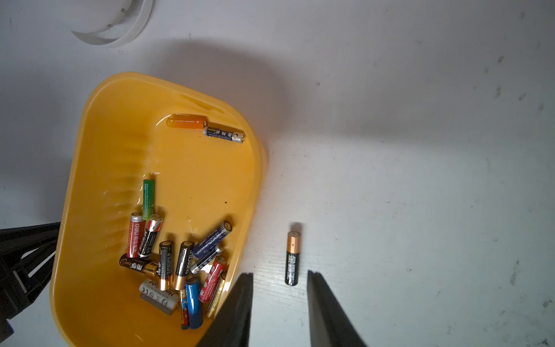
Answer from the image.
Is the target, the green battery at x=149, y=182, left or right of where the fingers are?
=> Confirmed: left.
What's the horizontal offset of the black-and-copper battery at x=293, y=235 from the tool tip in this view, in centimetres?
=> 1.5 centimetres to the right or so.
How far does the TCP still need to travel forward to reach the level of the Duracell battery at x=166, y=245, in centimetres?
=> 9.6 centimetres more.
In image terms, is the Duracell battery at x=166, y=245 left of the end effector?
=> Yes
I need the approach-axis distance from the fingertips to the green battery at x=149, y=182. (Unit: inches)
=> Looks like 5.0 inches.
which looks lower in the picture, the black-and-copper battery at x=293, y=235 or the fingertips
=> In the picture, the fingertips appear lower than the black-and-copper battery at x=293, y=235.
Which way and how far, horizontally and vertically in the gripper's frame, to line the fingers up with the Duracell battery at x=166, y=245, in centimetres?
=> It's 12.4 centimetres to the left and 7.6 centimetres down in the gripper's frame.
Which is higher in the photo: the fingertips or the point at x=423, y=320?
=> In the photo, the fingertips appear higher than the point at x=423, y=320.
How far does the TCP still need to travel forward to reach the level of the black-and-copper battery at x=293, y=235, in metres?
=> It's 0.083 metres.
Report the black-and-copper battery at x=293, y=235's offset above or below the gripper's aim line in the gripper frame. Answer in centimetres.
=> Go 4.9 centimetres down.
